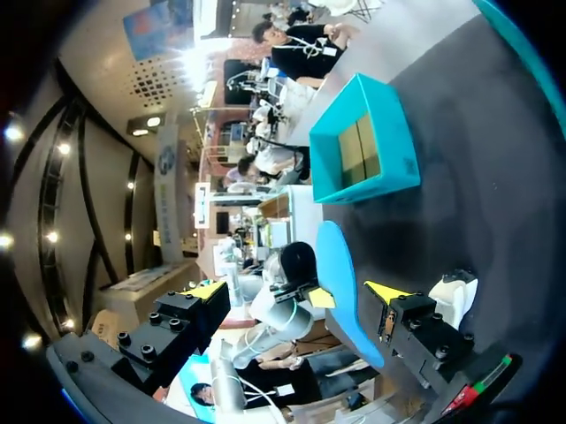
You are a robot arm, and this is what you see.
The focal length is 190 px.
point (416, 105) distance from lens: 0.34 meters
point (163, 200) range from camera: 5.38 meters
measured depth of the insole located at (340, 305): 0.22 meters
the insole located at (340, 305) → point (416, 105) length: 0.49 meters
spatial distance point (340, 297) to point (156, 285): 6.16 meters
point (156, 285) depth: 4.18 meters
